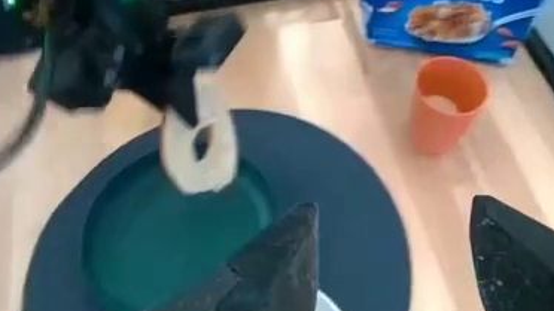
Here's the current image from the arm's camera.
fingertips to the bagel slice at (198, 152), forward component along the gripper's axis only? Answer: 0.322 metres along the approach axis.
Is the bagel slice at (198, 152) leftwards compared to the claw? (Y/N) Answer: Y.
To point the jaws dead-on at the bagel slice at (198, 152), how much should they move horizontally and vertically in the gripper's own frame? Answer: It's 0.144 metres left and 0.108 metres down.
